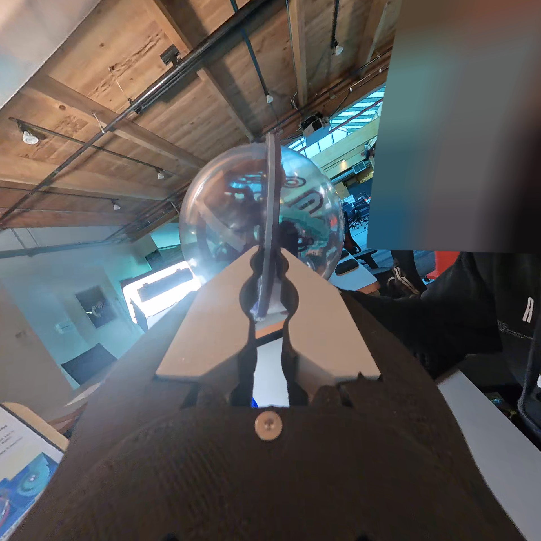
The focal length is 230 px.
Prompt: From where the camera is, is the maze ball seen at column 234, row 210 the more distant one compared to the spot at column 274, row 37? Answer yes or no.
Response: No.

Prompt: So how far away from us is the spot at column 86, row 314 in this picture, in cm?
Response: 450.5 cm.

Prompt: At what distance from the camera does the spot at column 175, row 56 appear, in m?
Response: 2.281 m.

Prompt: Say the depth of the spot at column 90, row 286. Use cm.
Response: 476.5 cm.

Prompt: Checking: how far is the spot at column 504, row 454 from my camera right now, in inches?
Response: 11.5 in.

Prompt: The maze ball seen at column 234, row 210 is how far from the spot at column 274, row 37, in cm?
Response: 413.5 cm.

